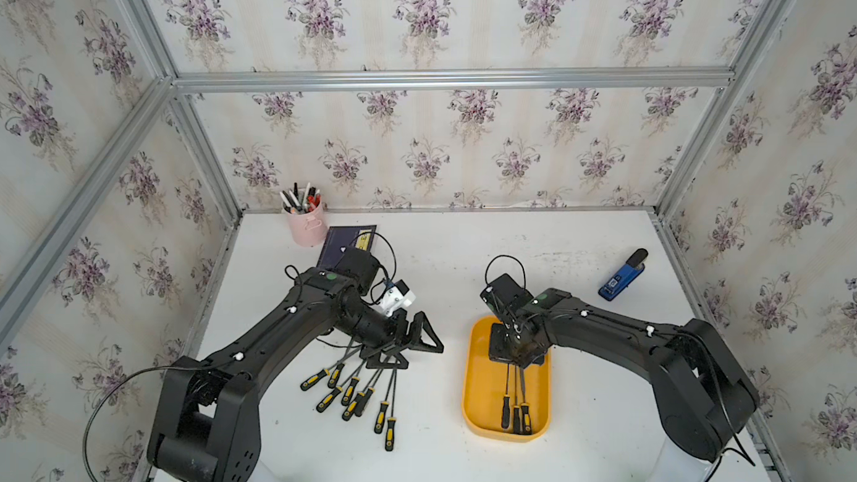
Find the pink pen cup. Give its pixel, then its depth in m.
(305, 210), 1.055 m
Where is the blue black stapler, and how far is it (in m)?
(634, 266), 1.050 m
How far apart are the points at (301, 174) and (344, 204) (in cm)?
14.0
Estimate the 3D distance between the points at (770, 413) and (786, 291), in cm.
25.3
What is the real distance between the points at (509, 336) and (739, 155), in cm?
69.0
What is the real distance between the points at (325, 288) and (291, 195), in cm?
56.8
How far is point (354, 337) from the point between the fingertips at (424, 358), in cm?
14.2
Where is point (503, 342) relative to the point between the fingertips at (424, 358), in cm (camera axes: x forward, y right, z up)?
2.3, 14.3, 2.3
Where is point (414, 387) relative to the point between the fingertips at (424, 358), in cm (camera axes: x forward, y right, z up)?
11.8, -2.2, -8.8
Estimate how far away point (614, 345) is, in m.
0.557
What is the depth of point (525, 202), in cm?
127.0
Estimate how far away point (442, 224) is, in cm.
121.9
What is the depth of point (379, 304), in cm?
77.8
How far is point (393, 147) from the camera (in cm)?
112.7
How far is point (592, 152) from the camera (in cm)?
115.0
